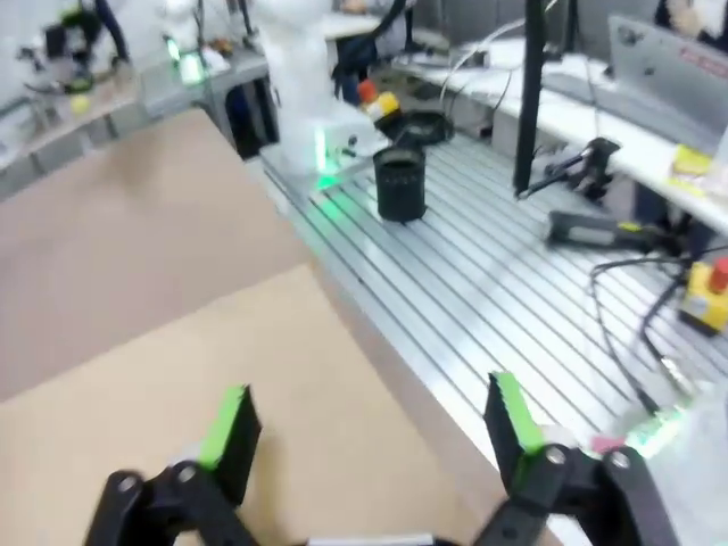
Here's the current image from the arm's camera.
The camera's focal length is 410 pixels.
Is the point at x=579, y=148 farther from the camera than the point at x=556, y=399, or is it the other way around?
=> point at x=579, y=148
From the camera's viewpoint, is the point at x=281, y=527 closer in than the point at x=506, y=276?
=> Yes.
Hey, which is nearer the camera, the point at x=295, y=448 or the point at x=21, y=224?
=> point at x=295, y=448
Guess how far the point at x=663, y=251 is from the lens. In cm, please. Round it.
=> 52
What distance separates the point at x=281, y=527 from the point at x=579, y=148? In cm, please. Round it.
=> 70
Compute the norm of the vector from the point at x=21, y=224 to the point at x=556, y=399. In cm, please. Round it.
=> 81
